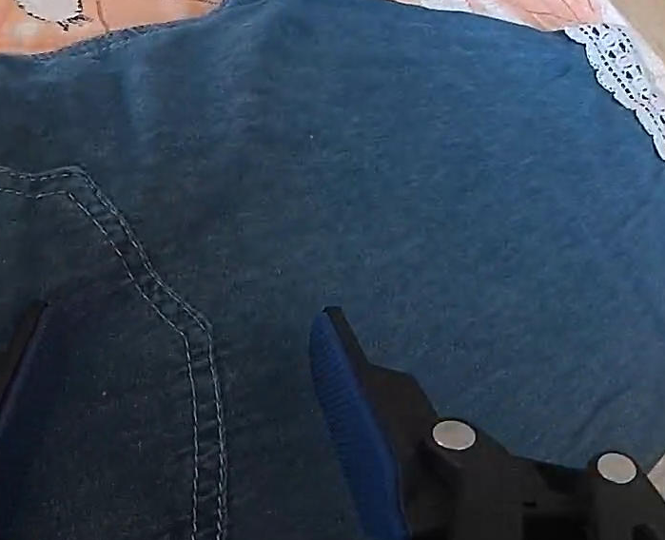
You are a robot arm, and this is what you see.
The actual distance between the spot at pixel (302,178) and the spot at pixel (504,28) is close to 202 millimeters.
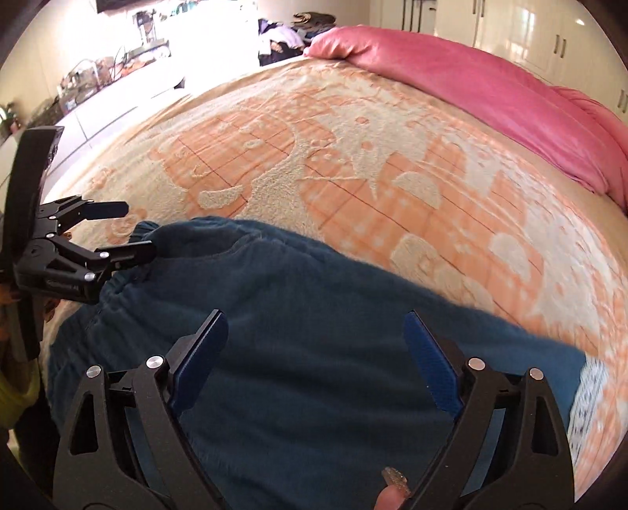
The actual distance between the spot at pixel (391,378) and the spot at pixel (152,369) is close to 127 millimeters.
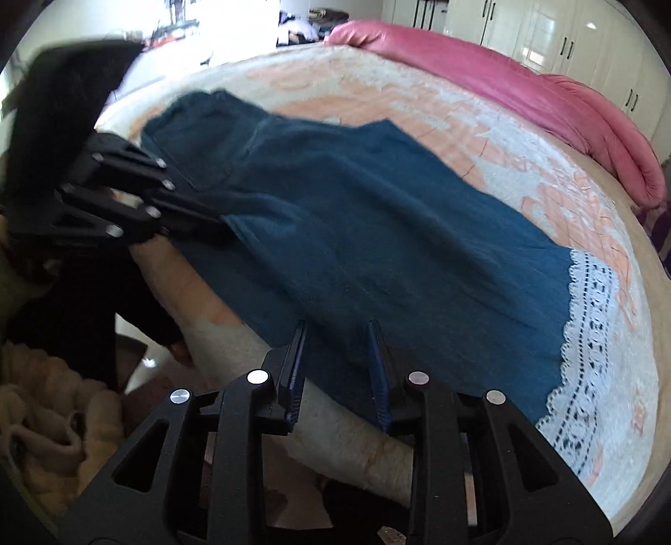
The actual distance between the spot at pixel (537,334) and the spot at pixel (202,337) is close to 226 millimeters.
